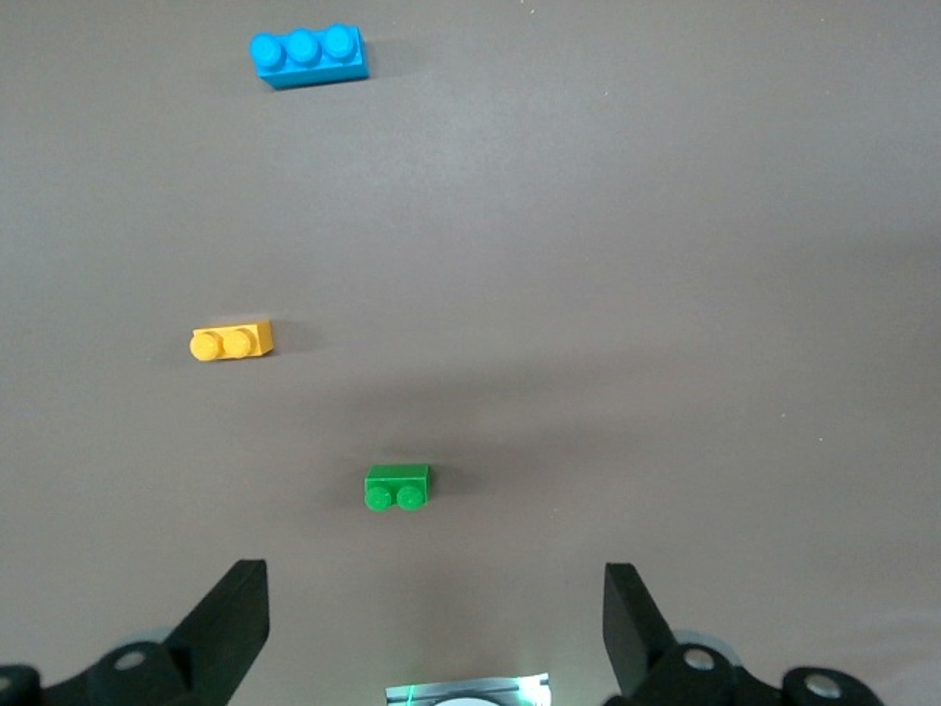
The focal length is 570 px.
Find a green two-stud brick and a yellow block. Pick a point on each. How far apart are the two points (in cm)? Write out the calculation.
Green two-stud brick: pixel (403, 486), depth ~ 57.1 cm
Yellow block: pixel (237, 341), depth ~ 53.3 cm
Offset in the image plane ~ 20.9 cm
Depth offset = 57.1 - 53.3 = 3.8 cm
Straight-line distance = sqrt(offset in the image plane**2 + depth offset**2) = sqrt(20.9**2 + 3.8**2) = 21.2 cm
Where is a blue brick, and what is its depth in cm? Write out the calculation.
Position in the image: (305, 58)
Edges: (254, 63), (365, 49)
Span in pixels = sqrt((365 - 254)**2 + (63 - 49)**2) = 112 px
True span ~ 9.6 cm
Depth = focal length * true span / span in pixels = 570 * 9.6 / 112 = 48.9 cm
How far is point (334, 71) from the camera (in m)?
0.514
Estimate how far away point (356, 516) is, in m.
0.628
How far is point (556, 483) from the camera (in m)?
0.624
